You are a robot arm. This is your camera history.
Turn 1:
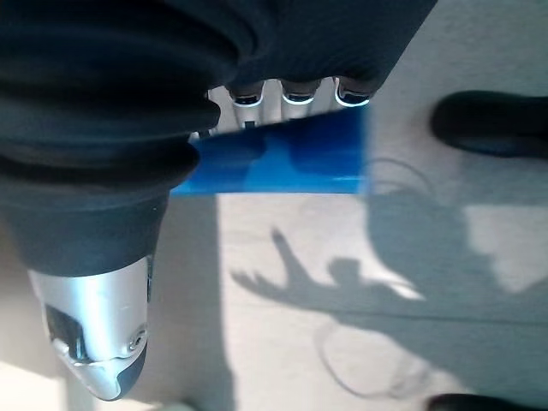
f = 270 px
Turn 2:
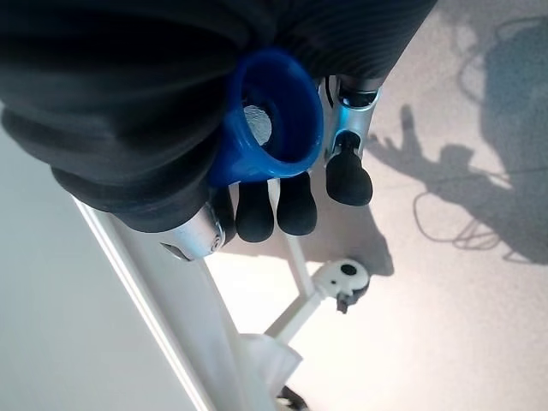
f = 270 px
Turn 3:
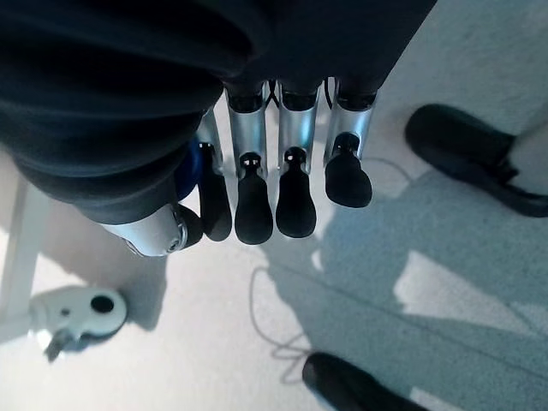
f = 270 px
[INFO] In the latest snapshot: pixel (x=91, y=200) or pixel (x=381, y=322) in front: pixel (x=91, y=200)
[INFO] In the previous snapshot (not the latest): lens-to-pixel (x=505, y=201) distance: 455 millimetres
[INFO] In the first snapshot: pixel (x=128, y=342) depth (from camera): 105 millimetres
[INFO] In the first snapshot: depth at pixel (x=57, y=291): 77 millimetres
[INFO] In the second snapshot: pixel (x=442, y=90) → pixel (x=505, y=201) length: 213 millimetres
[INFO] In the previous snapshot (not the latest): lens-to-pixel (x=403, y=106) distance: 505 millimetres
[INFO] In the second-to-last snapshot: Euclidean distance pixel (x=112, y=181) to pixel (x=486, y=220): 606 millimetres
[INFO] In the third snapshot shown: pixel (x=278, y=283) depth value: 454 millimetres
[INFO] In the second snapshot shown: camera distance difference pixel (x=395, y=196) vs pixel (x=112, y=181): 512 millimetres
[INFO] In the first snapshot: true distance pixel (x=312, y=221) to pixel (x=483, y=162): 231 millimetres
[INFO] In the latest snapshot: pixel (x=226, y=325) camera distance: 485 millimetres
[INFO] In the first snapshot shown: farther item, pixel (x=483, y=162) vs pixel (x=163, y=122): pixel (x=483, y=162)
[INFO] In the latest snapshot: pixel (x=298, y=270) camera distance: 442 millimetres
